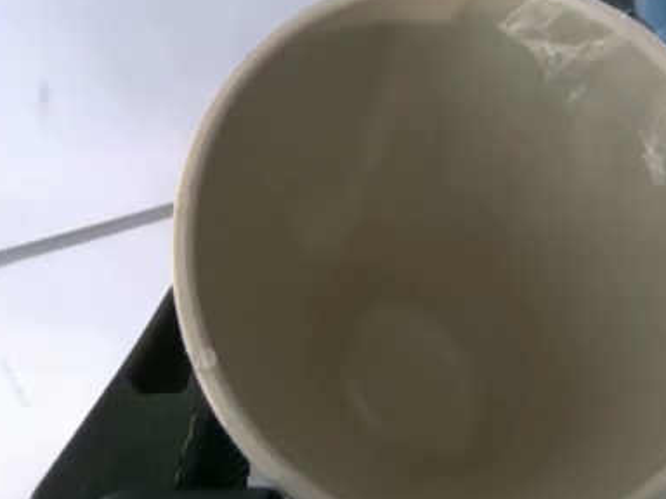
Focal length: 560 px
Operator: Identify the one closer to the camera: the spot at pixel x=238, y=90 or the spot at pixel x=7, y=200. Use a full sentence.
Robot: In this photo, of the spot at pixel x=238, y=90 and the spot at pixel x=7, y=200, the one closer to the camera is the spot at pixel x=238, y=90.
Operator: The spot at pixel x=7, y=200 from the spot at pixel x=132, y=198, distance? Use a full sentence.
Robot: The straight-line distance between the spot at pixel x=7, y=200 and the spot at pixel x=132, y=198 is 6.2 cm.
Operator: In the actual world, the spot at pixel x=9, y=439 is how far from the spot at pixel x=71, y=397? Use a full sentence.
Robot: The 3D distance between the spot at pixel x=9, y=439 and the spot at pixel x=71, y=397 comes to 4.4 cm.
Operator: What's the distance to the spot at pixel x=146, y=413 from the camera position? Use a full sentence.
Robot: The spot at pixel x=146, y=413 has a depth from the camera of 7.9 cm.
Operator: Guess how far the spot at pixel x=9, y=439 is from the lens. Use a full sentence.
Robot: The estimated depth of the spot at pixel x=9, y=439 from the camera is 33.3 cm.
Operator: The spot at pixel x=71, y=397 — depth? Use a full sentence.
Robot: The z-distance from the camera to the spot at pixel x=71, y=397 is 32.8 cm.
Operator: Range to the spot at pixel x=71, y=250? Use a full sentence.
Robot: The z-distance from the camera to the spot at pixel x=71, y=250 is 30.7 cm.
